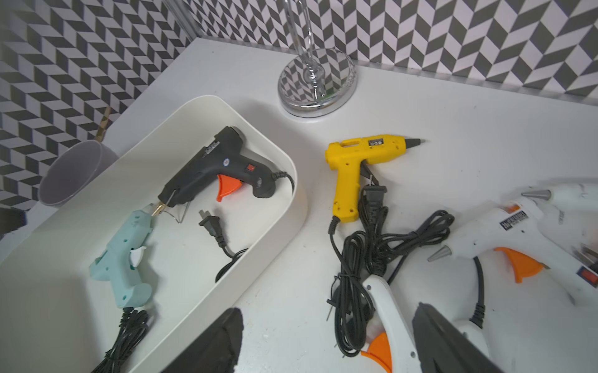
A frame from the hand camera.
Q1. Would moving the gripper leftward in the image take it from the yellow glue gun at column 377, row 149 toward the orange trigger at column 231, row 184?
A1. yes

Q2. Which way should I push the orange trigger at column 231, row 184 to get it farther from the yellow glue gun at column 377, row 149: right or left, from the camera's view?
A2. left

